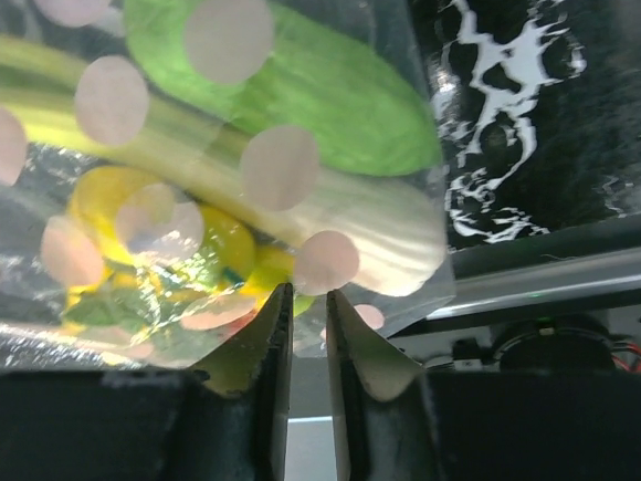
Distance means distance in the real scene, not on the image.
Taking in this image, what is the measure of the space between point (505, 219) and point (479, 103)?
0.067 meters

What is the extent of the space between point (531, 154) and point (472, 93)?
42 mm

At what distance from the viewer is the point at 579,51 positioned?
0.546 ft

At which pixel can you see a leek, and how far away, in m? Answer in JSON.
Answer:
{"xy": [322, 210], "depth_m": 0.165}

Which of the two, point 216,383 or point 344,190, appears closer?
point 216,383

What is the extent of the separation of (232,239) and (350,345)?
73 mm

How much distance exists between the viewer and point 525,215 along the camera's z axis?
0.220 m

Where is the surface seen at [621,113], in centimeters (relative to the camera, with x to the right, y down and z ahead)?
(12.5, -5.3, 17.9)

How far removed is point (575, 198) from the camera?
20.9 cm

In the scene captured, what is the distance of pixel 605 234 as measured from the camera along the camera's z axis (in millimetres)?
224

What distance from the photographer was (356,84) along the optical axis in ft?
0.504

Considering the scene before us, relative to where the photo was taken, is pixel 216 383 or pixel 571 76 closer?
pixel 216 383

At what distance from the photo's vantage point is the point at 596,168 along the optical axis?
0.198m

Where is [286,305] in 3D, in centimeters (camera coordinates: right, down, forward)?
(-1.1, 2.0, 13.6)

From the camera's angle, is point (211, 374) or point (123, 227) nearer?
point (211, 374)

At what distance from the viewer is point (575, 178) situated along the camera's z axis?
0.664 feet

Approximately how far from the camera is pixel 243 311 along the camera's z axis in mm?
167

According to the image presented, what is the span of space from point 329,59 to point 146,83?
6.0cm
